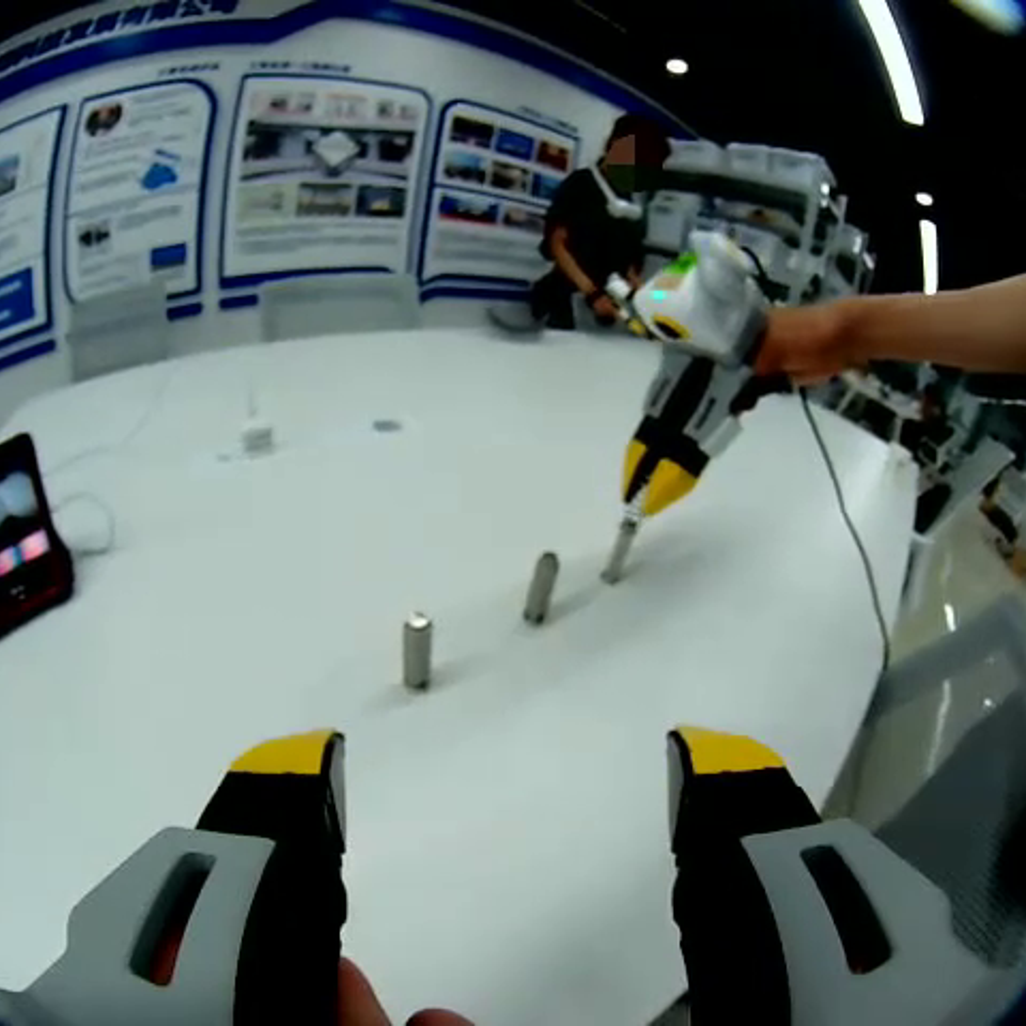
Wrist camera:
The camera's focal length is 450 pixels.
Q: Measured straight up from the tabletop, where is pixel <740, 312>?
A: 9.0 inches
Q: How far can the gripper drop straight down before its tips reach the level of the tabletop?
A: 4.7 inches
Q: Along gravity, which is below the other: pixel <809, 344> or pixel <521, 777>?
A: pixel <521, 777>
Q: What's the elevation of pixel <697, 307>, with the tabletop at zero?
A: 8.8 inches
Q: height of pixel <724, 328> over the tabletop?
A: 8.5 inches
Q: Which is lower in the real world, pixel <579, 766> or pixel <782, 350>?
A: pixel <579, 766>
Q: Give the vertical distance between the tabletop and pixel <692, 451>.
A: 5.0 inches
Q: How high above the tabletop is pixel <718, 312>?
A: 8.8 inches
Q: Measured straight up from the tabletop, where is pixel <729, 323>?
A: 8.7 inches
